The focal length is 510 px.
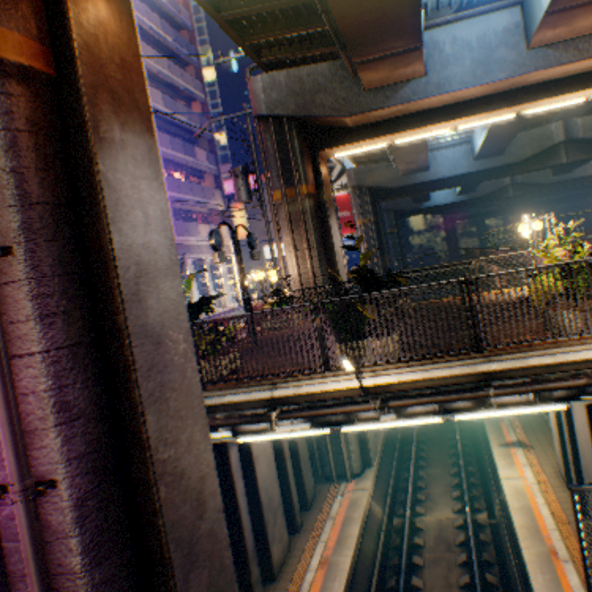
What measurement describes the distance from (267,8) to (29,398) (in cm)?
1217

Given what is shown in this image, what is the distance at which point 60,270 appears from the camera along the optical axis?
18.9 ft

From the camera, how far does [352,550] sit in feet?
47.9

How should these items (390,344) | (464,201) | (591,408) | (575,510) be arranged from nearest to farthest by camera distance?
(575,510) < (390,344) < (591,408) < (464,201)

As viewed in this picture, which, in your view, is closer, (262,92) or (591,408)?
(591,408)

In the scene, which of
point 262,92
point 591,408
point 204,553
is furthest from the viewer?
point 262,92

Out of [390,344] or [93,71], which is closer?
[93,71]

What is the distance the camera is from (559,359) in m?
7.68

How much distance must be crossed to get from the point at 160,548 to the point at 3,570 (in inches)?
63.4

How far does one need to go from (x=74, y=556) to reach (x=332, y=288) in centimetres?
1347

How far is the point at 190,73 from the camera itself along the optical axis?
44294 mm

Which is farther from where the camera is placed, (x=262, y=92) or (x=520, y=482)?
(x=262, y=92)

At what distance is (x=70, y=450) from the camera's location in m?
5.66

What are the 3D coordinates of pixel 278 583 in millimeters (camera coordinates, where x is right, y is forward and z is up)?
(-416, 13761, -7572)

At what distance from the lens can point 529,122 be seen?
33958 mm

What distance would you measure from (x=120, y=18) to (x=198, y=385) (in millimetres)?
5305

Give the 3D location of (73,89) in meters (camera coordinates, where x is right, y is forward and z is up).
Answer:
(-2.63, 6.05, 2.47)

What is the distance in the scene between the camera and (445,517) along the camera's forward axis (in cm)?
1759

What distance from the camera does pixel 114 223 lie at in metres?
6.17

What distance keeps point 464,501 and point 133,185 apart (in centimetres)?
1652

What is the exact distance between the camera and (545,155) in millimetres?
36807

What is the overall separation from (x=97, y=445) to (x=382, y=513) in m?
14.9

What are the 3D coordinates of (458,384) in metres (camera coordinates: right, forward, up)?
(2.72, 8.34, -1.45)
